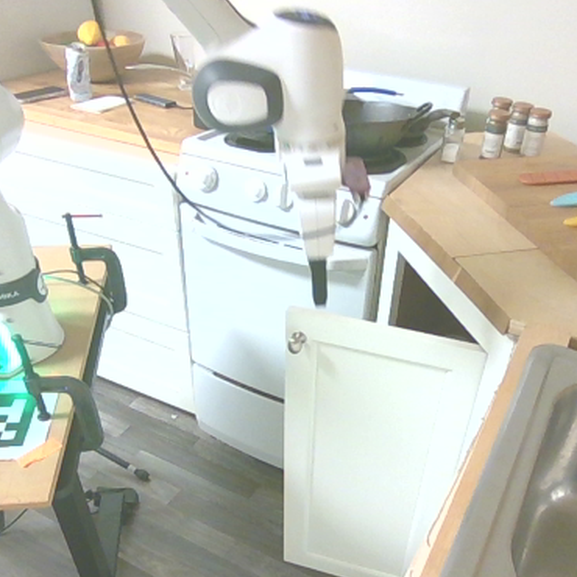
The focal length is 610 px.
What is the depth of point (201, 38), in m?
0.778
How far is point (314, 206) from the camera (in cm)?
72.8
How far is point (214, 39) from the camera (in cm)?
77.7
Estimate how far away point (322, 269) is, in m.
0.820
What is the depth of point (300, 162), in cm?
73.4
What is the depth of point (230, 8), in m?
0.762
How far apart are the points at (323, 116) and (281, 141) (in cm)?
6.3
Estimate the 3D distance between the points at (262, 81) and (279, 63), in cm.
2.8
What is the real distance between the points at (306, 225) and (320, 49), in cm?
19.0
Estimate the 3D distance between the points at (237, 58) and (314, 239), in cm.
21.7
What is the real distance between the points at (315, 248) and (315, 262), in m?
0.059
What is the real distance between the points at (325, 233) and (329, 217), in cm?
2.0
